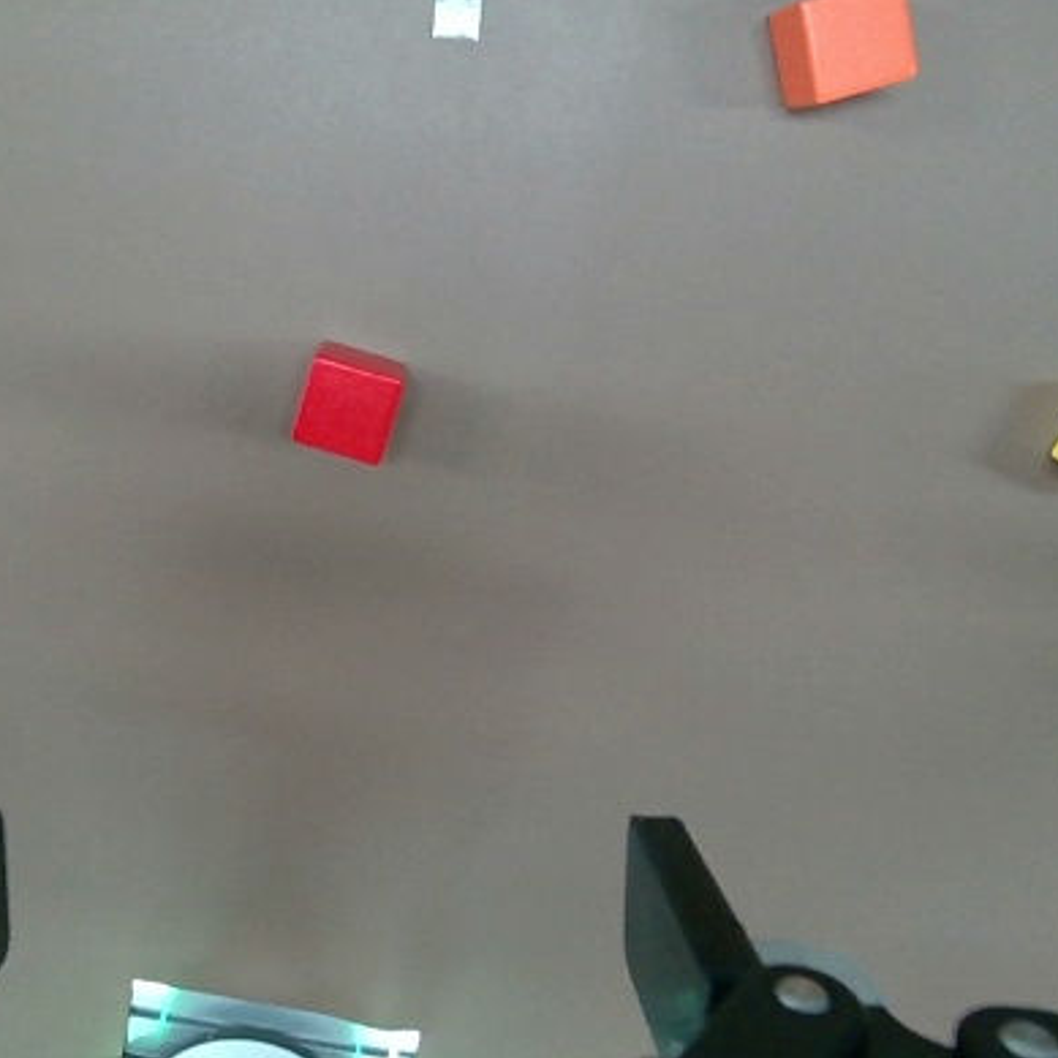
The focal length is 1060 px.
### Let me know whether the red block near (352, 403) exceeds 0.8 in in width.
yes

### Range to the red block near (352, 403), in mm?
560

